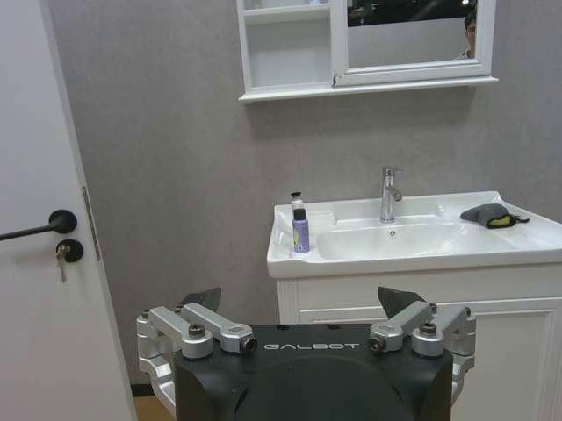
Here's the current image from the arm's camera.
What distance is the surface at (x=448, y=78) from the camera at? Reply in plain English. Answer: The camera is 105.8 cm from the surface at (x=448, y=78).
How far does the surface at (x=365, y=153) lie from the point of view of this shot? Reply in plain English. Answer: Close to 122.4 cm.
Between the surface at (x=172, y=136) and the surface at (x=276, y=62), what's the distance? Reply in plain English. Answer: 44.0 cm
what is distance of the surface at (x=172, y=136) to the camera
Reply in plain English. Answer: Close to 122.5 cm.
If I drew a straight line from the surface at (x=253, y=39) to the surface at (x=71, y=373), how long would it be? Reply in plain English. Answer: ~107.2 cm
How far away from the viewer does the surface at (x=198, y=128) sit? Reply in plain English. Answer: I'd estimate 121.5 cm.
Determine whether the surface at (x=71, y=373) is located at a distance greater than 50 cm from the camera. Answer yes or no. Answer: Yes.
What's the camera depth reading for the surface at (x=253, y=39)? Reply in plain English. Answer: The surface at (x=253, y=39) sits about 112.3 cm away.
